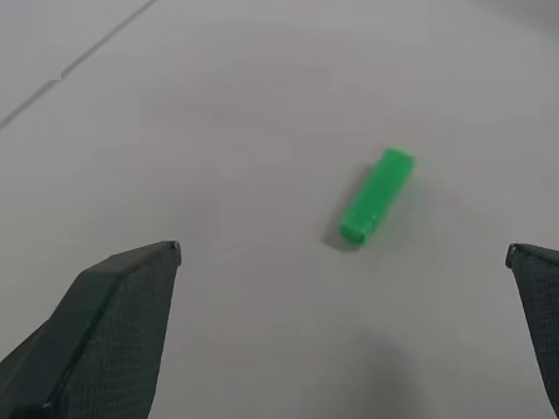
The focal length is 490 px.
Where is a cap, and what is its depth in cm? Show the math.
Pixel: (374, 196)
Edge pixels: (359, 186), (390, 206)
Size in pixels = √((390 - 359)² + (206 - 186)²) = 37 px
True size ≈ 1.2 cm
Distance = focal length · true size / size in pixels = 490 · 1.2 / 37 = 15.9 cm
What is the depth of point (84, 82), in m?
0.212
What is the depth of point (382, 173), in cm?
15.8
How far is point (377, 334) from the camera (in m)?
0.135
